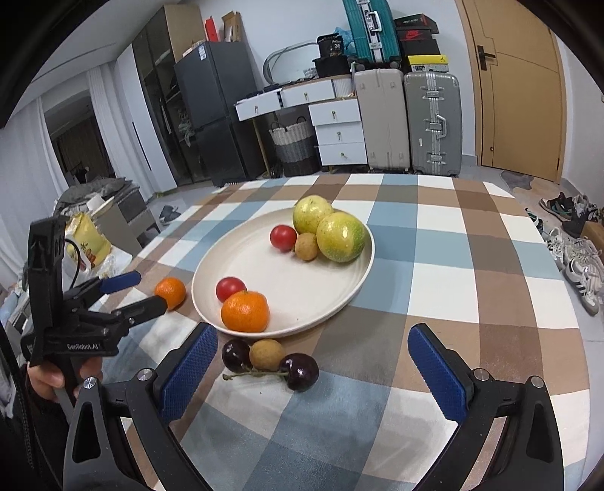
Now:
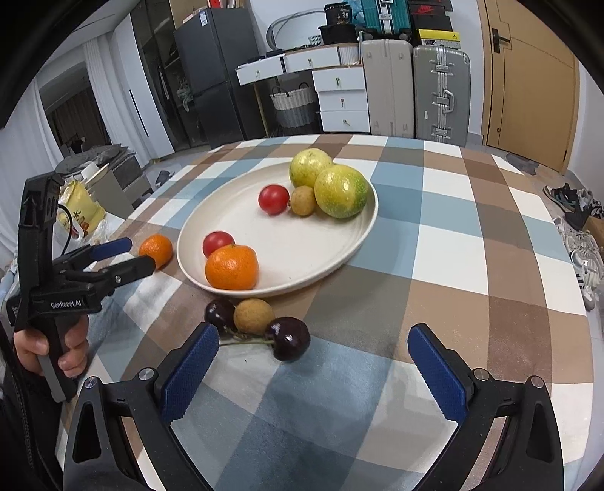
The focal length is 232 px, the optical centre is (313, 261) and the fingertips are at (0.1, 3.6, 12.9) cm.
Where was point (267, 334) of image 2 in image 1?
[280, 368]
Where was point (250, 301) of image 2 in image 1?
[263, 341]
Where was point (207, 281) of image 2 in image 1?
[223, 324]
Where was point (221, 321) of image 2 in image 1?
[238, 359]
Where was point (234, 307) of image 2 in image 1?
[249, 346]
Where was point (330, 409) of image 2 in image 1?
[337, 432]
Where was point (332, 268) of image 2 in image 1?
[335, 309]
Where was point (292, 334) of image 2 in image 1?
[303, 367]
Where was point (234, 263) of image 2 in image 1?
[248, 308]
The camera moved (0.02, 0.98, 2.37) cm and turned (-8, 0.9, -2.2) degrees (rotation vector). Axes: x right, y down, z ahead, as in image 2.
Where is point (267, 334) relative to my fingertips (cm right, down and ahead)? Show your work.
In image 1: (280, 368)
Lens distortion: small
Without the rotation = (280, 368) rotated by (8, -0.9, 2.2) degrees = (275, 330)
Disparity in x = 275 − 267 = 8 px, too small to triangulate
Estimated depth ≈ 14.7 cm
Right of the camera ≈ -3.1 cm
Down from the camera ≈ 4.9 cm
Offset = (right, down, depth) − fingertips = (-3.1, 4.9, 14.7) − (0.1, 3.6, 12.9) = (-3.2, 1.3, 1.8) cm
Is that point where the fingertips would close? maybe
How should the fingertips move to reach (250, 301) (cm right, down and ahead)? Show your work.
In image 1: (263, 341)
Lens distortion: too large to triangulate
Estimated depth ≈ 15.9 cm
Right of the camera ≈ -4.5 cm
Down from the camera ≈ 2.9 cm
Offset = (right, down, depth) − fingertips = (-4.5, 2.9, 15.9) − (0.1, 3.6, 12.9) = (-4.6, -0.7, 3.0) cm
Is that point where the fingertips would close? no
